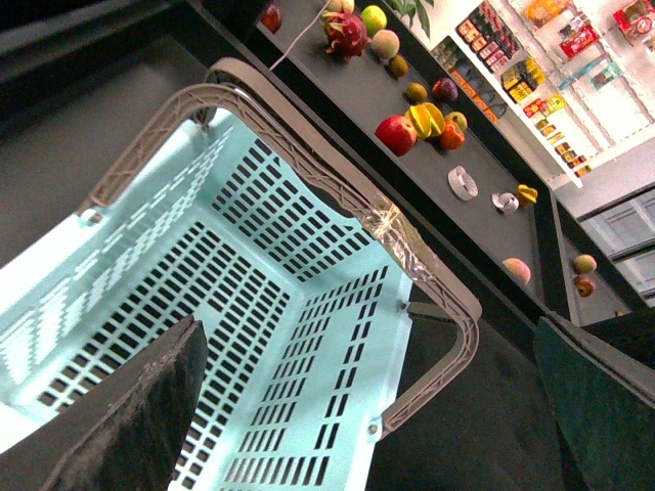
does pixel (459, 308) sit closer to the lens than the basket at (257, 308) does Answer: yes
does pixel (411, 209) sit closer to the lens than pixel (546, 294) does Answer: yes
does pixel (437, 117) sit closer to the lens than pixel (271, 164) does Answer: no
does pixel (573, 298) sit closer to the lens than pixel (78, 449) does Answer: no
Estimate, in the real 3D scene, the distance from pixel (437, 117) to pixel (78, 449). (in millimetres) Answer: 1266 mm
